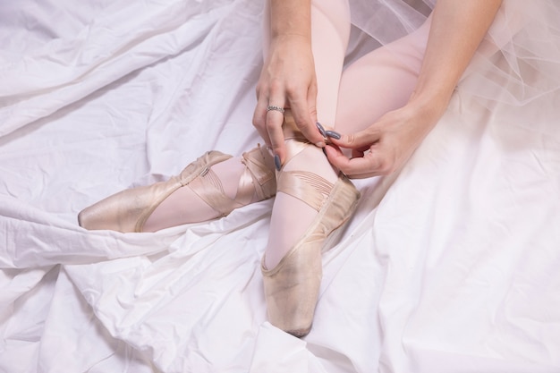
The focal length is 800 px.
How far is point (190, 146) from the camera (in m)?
1.16
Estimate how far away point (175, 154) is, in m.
1.15
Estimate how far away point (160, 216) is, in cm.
104.6
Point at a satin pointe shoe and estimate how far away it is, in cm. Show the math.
Position in the image: (308, 250)
Edge pixels: (290, 333), (313, 145)
Span in the image = √((313 - 290)² + (333 - 145)²) = 189 px
Real span ≈ 22.5 cm
Depth = focal length × real span / span in the image = 800 × 22.5 / 189 = 95.2 cm
